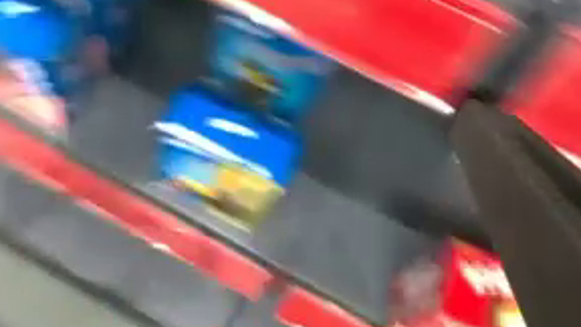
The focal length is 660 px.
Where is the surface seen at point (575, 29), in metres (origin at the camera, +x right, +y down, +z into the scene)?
(0.083, -0.040, 0.215)

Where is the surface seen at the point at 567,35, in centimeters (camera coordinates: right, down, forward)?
(8.1, -3.9, 21.5)

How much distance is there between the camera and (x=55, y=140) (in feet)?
1.744

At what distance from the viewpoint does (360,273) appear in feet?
1.838

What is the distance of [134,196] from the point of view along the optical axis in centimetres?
53.1

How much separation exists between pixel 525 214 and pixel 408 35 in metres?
0.122

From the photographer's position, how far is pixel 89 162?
52.8 centimetres

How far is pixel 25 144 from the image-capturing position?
535 mm

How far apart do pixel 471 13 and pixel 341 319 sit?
37.7cm

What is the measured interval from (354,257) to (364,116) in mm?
129

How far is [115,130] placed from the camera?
0.543 meters

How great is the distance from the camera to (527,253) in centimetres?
11.1

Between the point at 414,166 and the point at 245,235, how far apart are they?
16.5 cm

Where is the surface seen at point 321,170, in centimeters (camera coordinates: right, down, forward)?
(2.5, 0.6, 61.0)

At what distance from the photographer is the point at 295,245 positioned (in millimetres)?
557

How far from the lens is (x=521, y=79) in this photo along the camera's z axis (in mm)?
223
